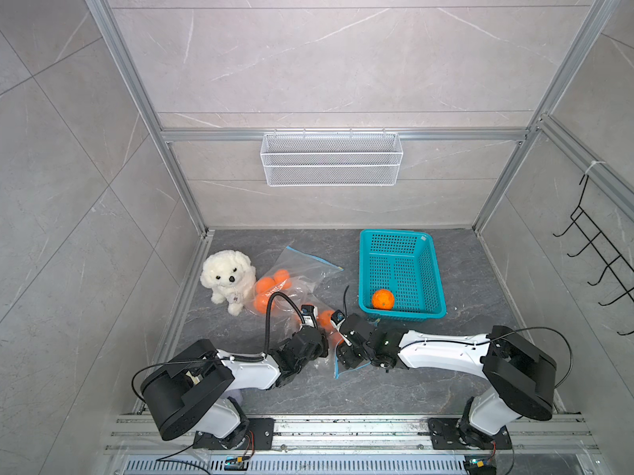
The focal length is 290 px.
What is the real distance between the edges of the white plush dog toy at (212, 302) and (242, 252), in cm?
23.5
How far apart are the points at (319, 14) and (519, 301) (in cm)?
110.1
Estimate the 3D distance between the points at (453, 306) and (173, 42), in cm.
114.0
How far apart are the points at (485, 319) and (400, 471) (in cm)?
53.5
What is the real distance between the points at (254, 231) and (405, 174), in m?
0.65
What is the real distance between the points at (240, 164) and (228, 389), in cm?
79.3
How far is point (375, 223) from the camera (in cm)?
126.7
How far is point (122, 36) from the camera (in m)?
0.74
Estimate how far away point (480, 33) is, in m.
0.74
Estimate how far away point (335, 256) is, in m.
1.14
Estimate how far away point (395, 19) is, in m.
0.71
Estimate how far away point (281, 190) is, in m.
1.12
